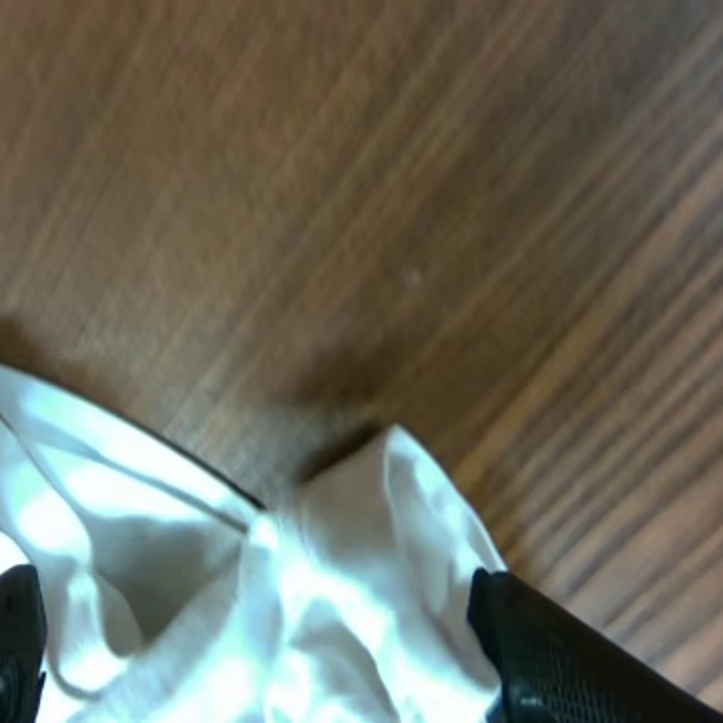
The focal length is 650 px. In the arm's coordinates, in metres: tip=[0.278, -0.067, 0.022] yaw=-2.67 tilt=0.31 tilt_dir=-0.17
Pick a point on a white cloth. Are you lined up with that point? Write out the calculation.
White cloth: at (239, 613)
Spot straight below the gripper: (292, 547)
Gap right in the image ≈ -0.010 m
Gap up in the image ≈ -0.014 m
Image right, in the arm's axes = (cos(yaw), sin(yaw)) = (cos(-2.67), sin(-2.67)) = (-0.891, -0.454)
Image up, in the arm's axes = (-sin(yaw), cos(yaw)) = (0.454, -0.891)
Move = gap right × image right + gap up × image up = -0.010 × (-0.891, -0.454) + (-0.014) × (0.454, -0.891) = (0.003, 0.017) m
Goal = tip + move = (0.278, -0.067) + (0.003, 0.017) = (0.281, -0.050) m
Distance to move = √(0.003² + 0.017²) = 0.017 m
Lined up (within 0.02 m)? 0.017 < 0.02, so yes
